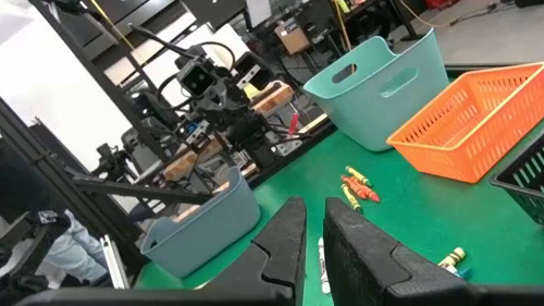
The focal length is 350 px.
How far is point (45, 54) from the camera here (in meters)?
2.139

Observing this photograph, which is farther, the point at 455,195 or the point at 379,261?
the point at 455,195

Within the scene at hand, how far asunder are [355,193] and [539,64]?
9.87 inches

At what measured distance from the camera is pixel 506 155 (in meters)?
0.354

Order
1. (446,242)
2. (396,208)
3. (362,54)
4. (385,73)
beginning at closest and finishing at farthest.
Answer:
(446,242) < (396,208) < (385,73) < (362,54)

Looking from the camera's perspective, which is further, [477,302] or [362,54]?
[362,54]

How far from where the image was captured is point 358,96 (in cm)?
49.9

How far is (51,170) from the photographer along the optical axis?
68.6cm

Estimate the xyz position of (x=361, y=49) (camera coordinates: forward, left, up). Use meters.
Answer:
(0.717, -0.184, 0.211)

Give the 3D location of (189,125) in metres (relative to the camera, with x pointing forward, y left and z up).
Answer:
(0.605, 0.138, 0.046)

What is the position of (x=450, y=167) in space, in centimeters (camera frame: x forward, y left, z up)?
(36.0, -18.7, -1.5)

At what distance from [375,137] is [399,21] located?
3303 millimetres

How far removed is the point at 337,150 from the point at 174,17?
2.975 metres

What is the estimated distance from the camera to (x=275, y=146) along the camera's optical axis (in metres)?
0.787

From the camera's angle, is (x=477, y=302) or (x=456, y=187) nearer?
(x=477, y=302)

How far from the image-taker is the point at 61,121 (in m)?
2.209

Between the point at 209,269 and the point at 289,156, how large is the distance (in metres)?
0.282

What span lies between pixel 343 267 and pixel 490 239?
257mm

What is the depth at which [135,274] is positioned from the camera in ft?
2.551

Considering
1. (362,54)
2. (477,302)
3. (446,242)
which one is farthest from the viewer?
(362,54)

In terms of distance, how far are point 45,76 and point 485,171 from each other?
2444 millimetres

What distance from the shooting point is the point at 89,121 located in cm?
221.3

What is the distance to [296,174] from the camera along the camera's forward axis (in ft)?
2.102
